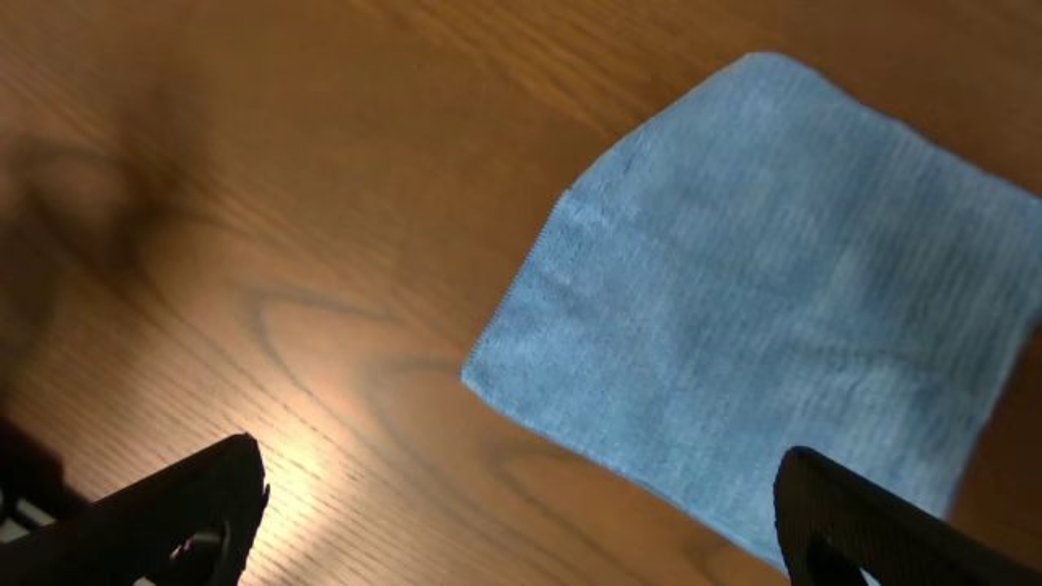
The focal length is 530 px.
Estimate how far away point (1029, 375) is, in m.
0.337
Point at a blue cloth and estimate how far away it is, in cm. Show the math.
Pixel: (772, 300)
Endpoints: (568, 191), (981, 426)
Apparent size = √((981 − 568)² + (426 − 191)²) = 475 px
Physical size ≈ 30.4 cm
Distance = focal length × physical size ÷ apparent size = 530 × 30.4 ÷ 475 = 33.9 cm
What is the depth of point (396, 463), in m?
0.335
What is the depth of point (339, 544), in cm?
32.9
